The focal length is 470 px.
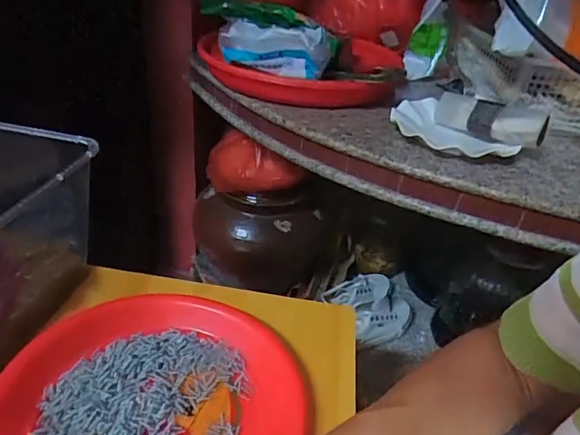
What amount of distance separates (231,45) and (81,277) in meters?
0.39

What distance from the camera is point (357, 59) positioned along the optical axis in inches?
34.21

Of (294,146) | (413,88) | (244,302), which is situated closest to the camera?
(244,302)

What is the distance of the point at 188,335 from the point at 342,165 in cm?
33.4

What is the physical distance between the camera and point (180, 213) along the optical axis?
1172 mm

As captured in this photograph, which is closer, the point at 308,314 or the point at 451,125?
the point at 308,314

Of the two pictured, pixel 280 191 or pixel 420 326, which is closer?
pixel 280 191

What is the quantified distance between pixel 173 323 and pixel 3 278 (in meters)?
0.16

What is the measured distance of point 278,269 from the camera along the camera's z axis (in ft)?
3.67

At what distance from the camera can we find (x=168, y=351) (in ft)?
1.36

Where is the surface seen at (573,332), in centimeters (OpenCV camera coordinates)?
(18.1, 7.4, 29.7)

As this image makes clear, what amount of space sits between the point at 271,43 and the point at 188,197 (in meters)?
0.56

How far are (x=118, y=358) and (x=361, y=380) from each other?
64.3cm

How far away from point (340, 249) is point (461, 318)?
12.15 inches

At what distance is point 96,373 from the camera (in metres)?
0.39

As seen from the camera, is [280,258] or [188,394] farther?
[280,258]

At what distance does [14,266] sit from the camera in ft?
1.45

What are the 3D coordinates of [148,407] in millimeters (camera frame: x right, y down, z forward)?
(-111, 149, 365)

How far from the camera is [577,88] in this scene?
0.69 meters

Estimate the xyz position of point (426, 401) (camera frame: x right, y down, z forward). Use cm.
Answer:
(8.9, 12.0, 30.4)

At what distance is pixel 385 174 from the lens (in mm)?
625

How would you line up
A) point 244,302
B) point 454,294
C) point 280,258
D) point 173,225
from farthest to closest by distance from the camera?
point 173,225
point 280,258
point 454,294
point 244,302

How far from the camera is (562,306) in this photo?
1.016 feet
